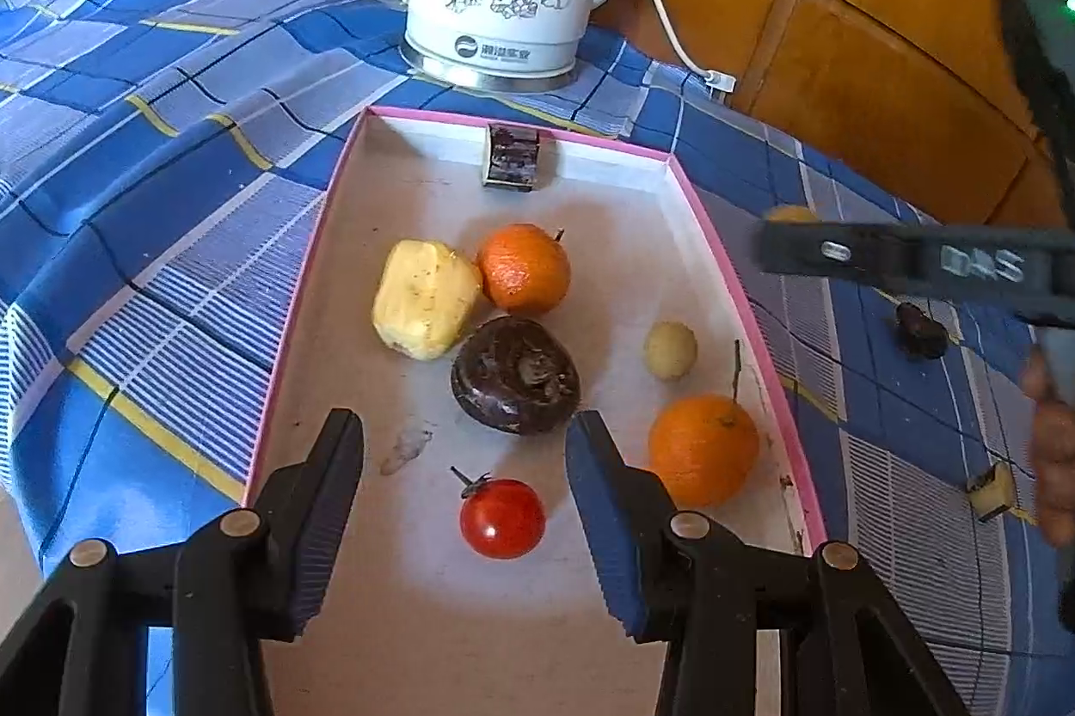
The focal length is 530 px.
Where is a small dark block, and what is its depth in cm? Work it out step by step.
Position in the image: (512, 157)
Edges: (508, 189), (515, 126)
Span in pixels = √((515 − 508)² + (189 − 126)²) = 63 px
Physical span ≈ 3.4 cm
Depth = focal length × physical span ÷ span in pixels = 530 × 3.4 ÷ 63 = 28.6 cm
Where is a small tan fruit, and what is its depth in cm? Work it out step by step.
Position in the image: (671, 351)
Edges: (670, 321), (670, 381)
Span in pixels = 381 − 321 = 60 px
Physical span ≈ 2.5 cm
Depth = focal length × physical span ÷ span in pixels = 530 × 2.5 ÷ 60 = 22.1 cm
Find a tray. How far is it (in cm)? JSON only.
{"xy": [635, 234], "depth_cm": 28.1}
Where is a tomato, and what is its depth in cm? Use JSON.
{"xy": [503, 518], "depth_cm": 14.1}
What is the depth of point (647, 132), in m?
0.373
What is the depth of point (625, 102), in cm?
41.8
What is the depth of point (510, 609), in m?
0.142
